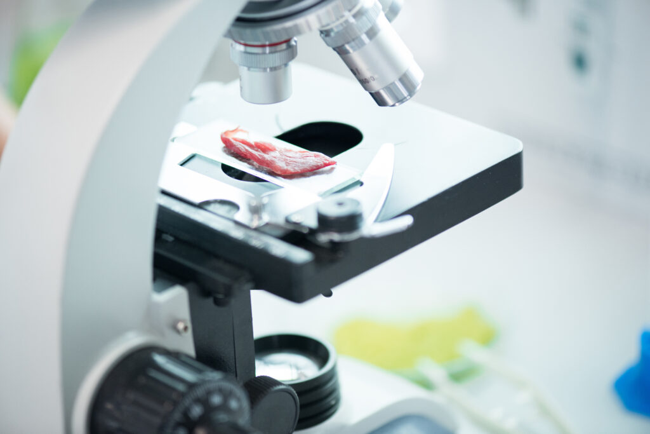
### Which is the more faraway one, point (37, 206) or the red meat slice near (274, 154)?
the red meat slice near (274, 154)

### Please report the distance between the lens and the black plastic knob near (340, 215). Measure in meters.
Maybe 0.455m.

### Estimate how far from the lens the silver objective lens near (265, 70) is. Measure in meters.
Around 0.488m.

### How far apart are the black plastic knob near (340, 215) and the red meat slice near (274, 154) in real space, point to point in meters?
About 0.083m apart.

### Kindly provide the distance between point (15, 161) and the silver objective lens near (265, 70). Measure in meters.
Looks like 0.101m.

